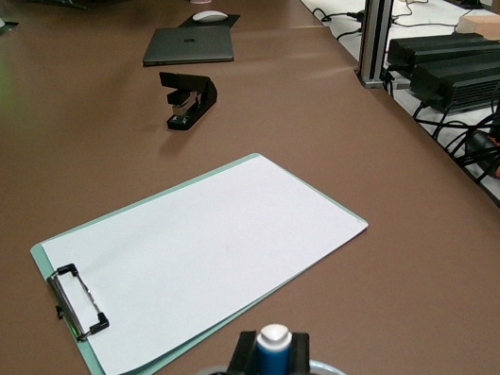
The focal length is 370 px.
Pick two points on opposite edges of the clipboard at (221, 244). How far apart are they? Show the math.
True size ~ 30.5 cm
Edge pixels: (68, 323), (321, 194)
Apparent size = sqrt((321 - 68)**2 + (323 - 194)**2) = 284 px
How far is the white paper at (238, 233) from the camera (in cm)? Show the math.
True size ~ 27.6 cm
Edge pixels: (96, 302), (320, 194)
Apparent size = sqrt((320 - 96)**2 + (302 - 194)**2) = 249 px
Distance from the camera = focal length * true size / apparent size = 370 * 27.6 / 249 = 41.0 cm
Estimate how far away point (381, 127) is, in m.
0.628
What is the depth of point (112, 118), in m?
0.638
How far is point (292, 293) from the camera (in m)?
0.353
